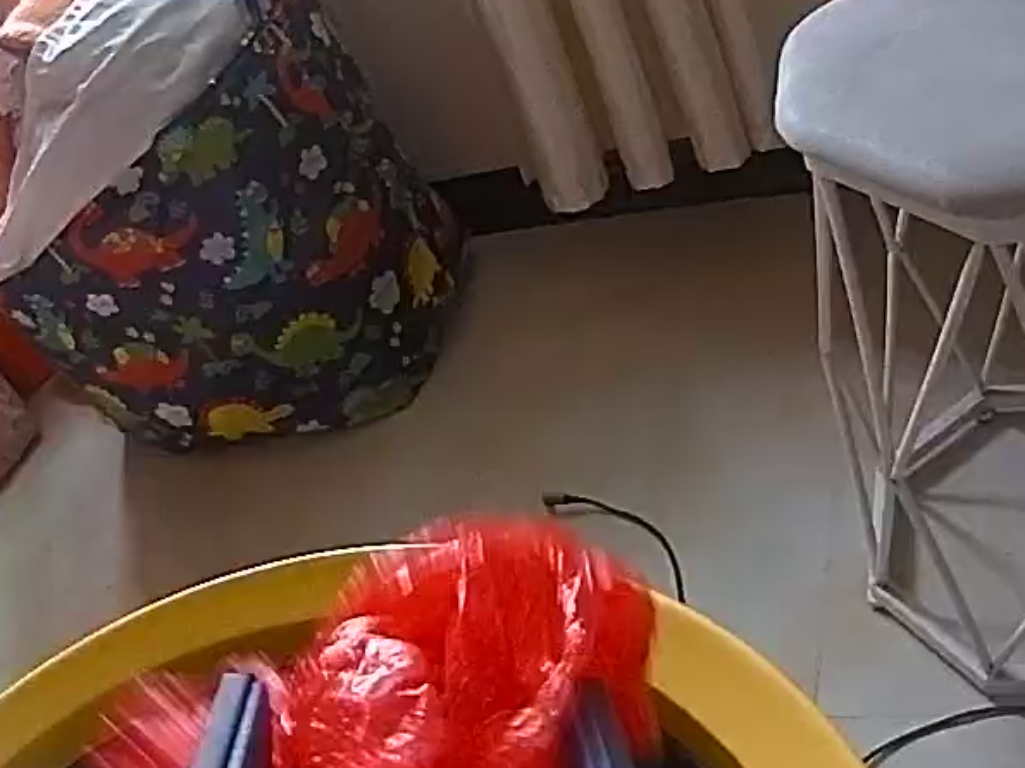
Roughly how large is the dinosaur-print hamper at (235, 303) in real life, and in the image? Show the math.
True size ~ 49.6 cm
Edge pixels: (133, 435), (379, 120)
Size in the image = sqrt((379 - 133)**2 + (435 - 120)**2) = 400 px
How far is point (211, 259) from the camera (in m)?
1.089
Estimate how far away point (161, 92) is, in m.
0.985
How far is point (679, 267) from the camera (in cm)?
124.4
